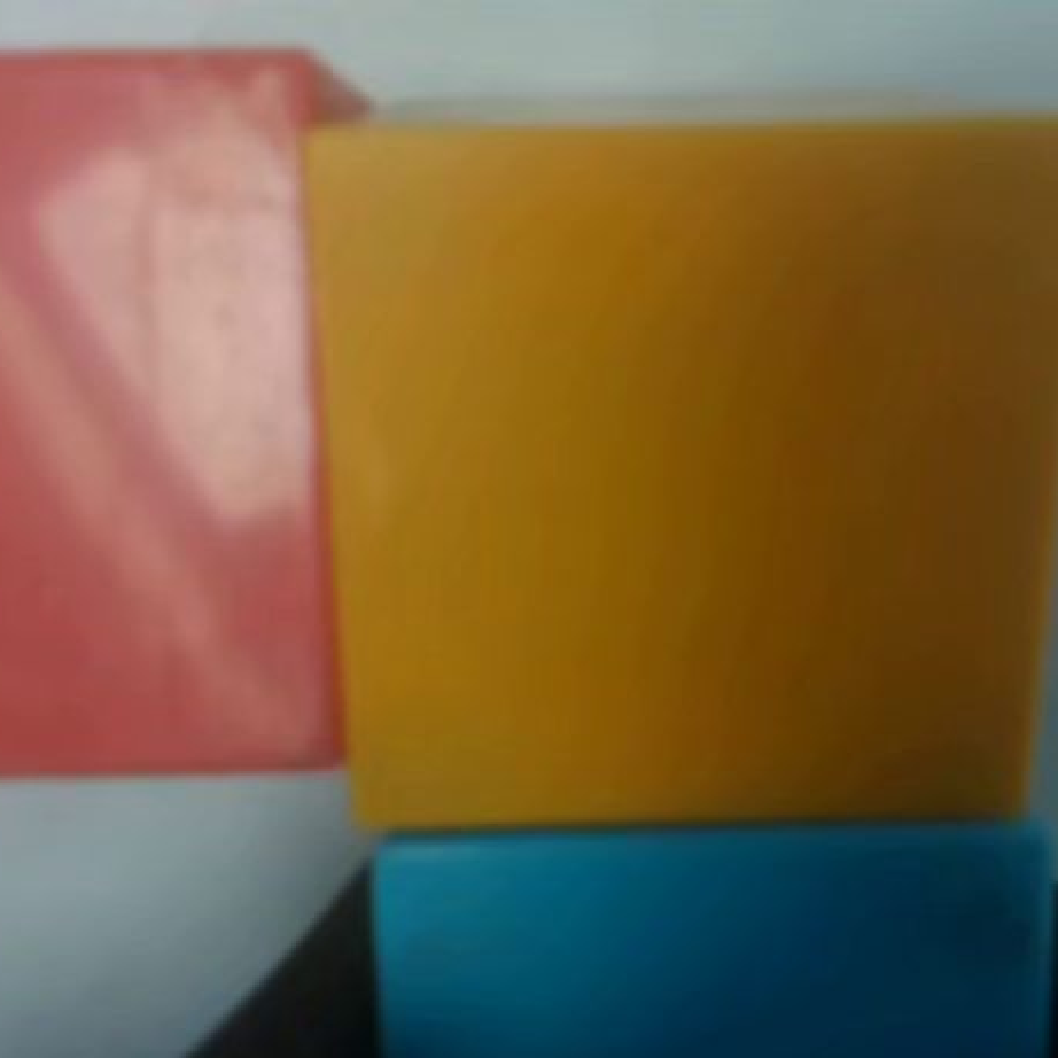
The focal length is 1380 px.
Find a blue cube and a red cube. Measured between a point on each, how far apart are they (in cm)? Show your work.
Blue cube: pixel (712, 951), depth ~ 9.3 cm
Red cube: pixel (102, 414), depth ~ 8.8 cm
Offset across the image ~ 5.3 cm
Depth offset = 9.3 - 8.8 = 0.5 cm
Total distance = sqrt(offset across the image**2 + depth offset**2) = sqrt(5.3**2 + 0.5**2) = 5.3 cm
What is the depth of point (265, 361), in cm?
8.8
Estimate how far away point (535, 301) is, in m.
0.084
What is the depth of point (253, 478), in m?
0.090
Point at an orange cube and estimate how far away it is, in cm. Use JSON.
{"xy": [696, 460], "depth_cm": 8.7}
